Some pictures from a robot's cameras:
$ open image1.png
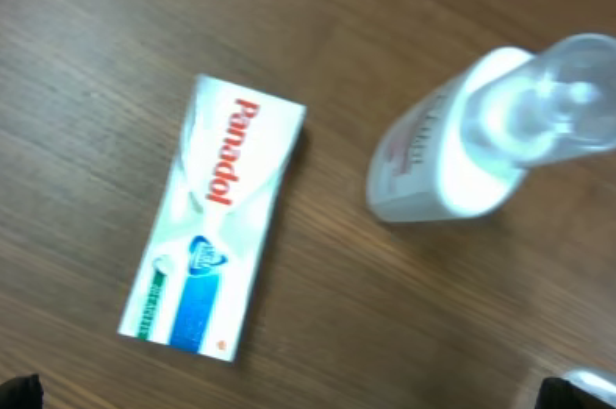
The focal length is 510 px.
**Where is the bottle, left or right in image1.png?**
right

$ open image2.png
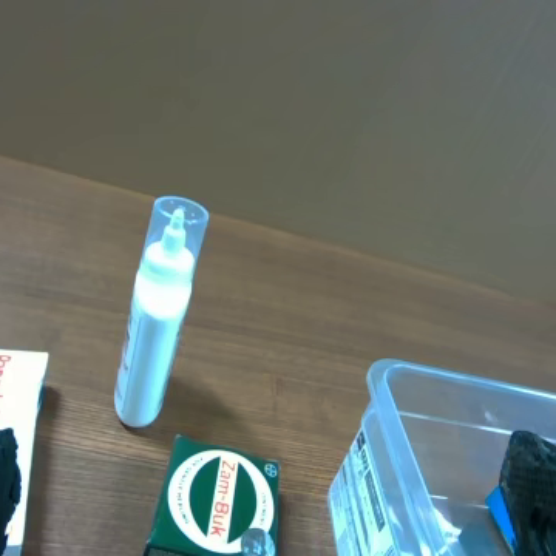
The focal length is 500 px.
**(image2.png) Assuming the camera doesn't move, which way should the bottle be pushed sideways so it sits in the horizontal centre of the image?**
right

